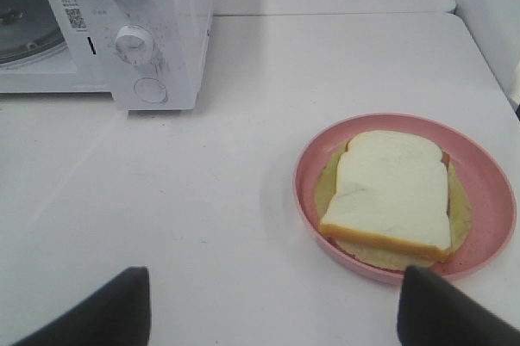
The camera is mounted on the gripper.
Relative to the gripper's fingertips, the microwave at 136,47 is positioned 132 millimetres to the left, 47 millimetres up and 356 millimetres forward.
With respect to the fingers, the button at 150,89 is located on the left.
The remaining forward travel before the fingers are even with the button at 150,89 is 403 millimetres.
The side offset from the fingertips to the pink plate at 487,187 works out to 221 millimetres to the right.
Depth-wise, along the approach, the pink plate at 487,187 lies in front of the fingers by 305 millimetres.
